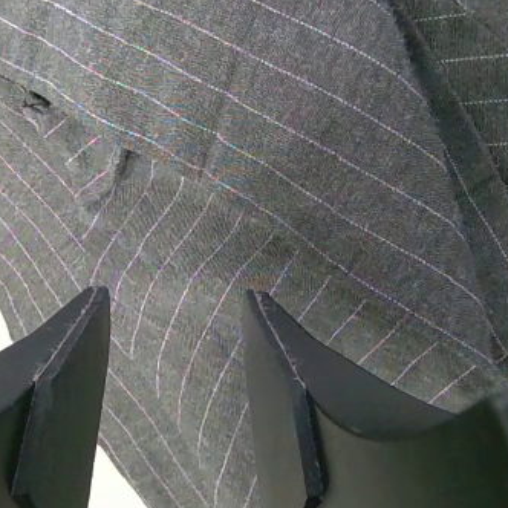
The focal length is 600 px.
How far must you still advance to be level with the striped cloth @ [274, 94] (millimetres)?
approx. 54 mm
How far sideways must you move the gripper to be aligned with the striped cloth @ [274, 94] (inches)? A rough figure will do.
right by 1 in
